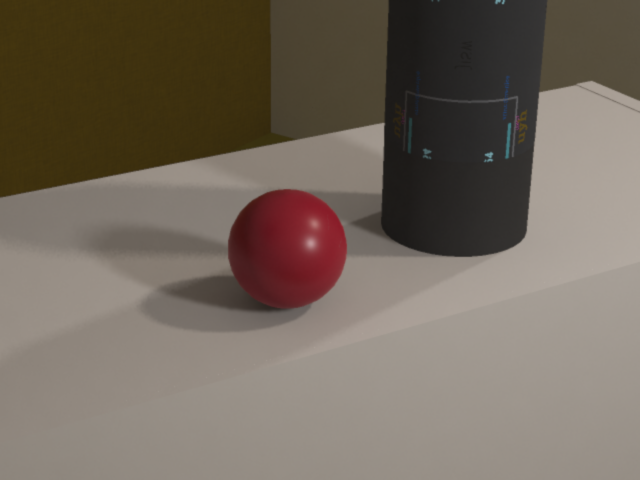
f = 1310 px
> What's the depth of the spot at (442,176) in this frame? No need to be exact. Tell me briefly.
Seen from the camera, the spot at (442,176) lies at a depth of 50cm.
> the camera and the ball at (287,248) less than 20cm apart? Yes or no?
no
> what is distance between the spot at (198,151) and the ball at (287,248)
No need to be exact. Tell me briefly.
The vector from the spot at (198,151) to the ball at (287,248) has a length of 365cm.
